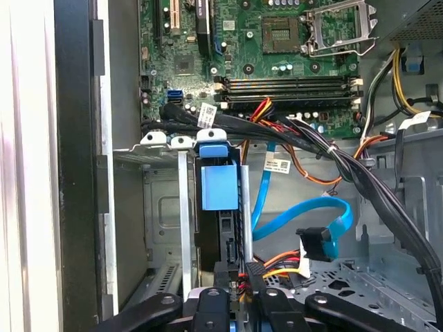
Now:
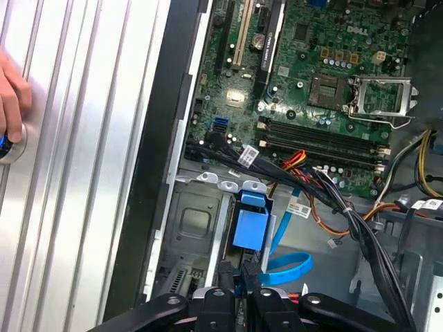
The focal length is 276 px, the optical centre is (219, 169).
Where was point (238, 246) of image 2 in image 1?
[210, 210]
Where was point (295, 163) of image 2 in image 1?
[261, 112]
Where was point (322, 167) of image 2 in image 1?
[294, 115]
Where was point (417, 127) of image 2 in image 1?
[384, 50]
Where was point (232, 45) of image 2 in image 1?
[166, 9]
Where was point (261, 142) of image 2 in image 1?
[222, 103]
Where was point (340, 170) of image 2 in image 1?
[315, 114]
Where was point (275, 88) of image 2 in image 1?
[223, 44]
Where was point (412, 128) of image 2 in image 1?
[379, 52]
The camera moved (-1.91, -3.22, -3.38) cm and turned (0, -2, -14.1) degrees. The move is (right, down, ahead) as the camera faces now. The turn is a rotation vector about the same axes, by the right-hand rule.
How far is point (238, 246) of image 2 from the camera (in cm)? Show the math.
Match in image 1: (210, 210)
Lens distortion: small
Corrected for the turn = (210, 210) rotated by (0, 2, 14.1) degrees = (210, 208)
Parallax in y = 208 - 246 = -38 px
Pixels from centre = 208 - 169 = 39 px
Depth = (focal length * move down - pixels from centre * move ahead) / parallax = (276 * (-3.22) - 39 * (-3.38)) / (-38) = (-888.72 - (-131.82)) / (-38) = -756.9 / (-38) = 19.9 cm
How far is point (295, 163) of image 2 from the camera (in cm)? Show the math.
Match in image 1: (261, 112)
Lens distortion: small
Corrected for the turn = (261, 112) rotated by (0, 2, 14.1) degrees = (284, 125)
Parallax in y = 125 - 163 = -38 px
Pixels from centre = 125 - 169 = -44 px
Depth = (focal length * move down - pixels from centre * move ahead) / parallax = (276 * (-3.22) - (-44) * (-3.38)) / (-38) = (-888.72 - 148.72) / (-38) = -1037.44 / (-38) = 27.3 cm
